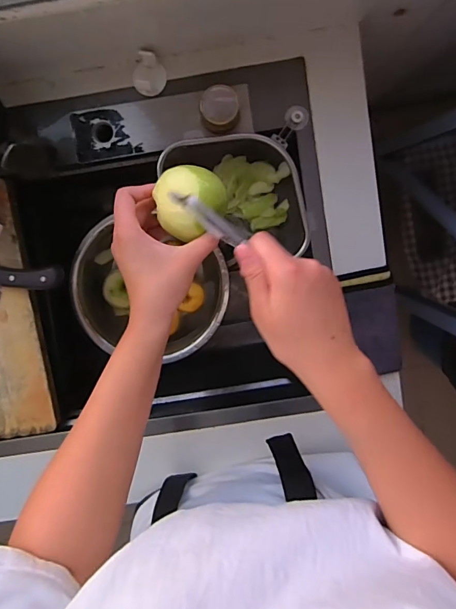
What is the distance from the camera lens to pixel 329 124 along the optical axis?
49.1 cm

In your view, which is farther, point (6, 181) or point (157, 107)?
point (157, 107)

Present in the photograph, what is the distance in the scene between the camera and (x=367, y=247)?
52.5cm

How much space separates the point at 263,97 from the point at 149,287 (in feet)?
1.007

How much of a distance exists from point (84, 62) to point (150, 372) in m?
0.383

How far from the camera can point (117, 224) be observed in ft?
1.169

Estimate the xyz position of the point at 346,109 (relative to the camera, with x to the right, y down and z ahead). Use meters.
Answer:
(0.148, -0.245, 0.485)

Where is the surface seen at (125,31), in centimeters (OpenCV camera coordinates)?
(-11.9, -31.8, 43.3)

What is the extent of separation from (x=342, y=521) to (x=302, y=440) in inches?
7.58

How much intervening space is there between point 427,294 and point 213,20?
2.599 ft

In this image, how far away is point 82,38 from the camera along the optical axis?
42.6cm

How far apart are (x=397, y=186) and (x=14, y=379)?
0.912 metres

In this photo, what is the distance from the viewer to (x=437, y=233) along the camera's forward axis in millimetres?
950

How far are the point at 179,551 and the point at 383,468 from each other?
6.39 inches

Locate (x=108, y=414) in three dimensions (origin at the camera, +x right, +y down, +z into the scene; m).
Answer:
(-0.102, 0.091, 0.355)

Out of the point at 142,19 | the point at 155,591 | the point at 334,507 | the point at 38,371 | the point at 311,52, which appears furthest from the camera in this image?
the point at 38,371

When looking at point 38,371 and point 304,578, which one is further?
point 38,371

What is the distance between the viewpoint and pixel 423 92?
73.9 cm

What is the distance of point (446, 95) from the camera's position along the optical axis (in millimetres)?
726

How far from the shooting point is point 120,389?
355 millimetres

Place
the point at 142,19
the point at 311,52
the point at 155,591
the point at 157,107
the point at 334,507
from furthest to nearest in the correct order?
the point at 157,107, the point at 311,52, the point at 142,19, the point at 334,507, the point at 155,591

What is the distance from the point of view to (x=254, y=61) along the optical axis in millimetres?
478

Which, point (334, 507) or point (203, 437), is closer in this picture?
point (334, 507)
